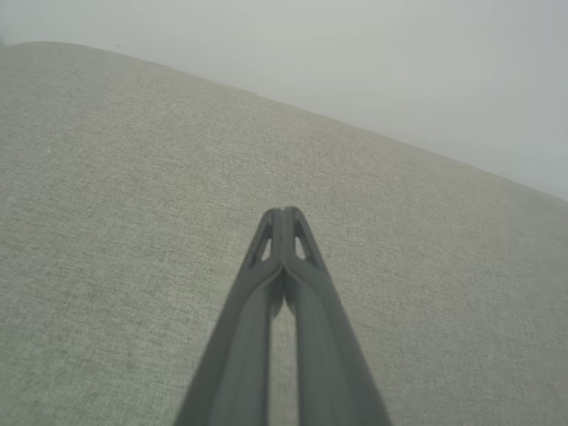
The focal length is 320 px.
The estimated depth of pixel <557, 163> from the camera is 25.0in.
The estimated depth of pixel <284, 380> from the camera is 7.1in.
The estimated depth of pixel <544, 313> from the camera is 10.2in.
